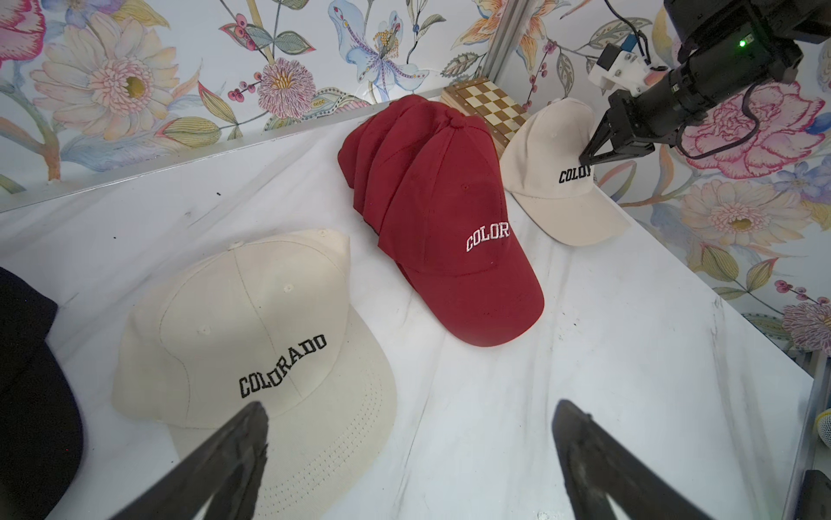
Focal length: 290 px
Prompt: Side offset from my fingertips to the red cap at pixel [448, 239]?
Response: For the red cap at pixel [448, 239]: 3.9 cm right.

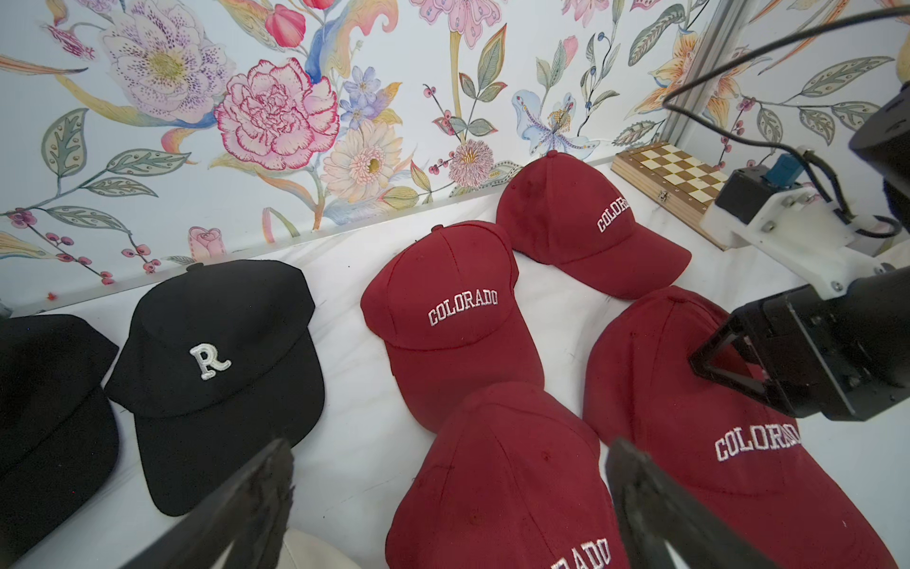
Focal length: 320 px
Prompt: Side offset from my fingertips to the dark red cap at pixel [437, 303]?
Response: For the dark red cap at pixel [437, 303]: 1.3 cm left.

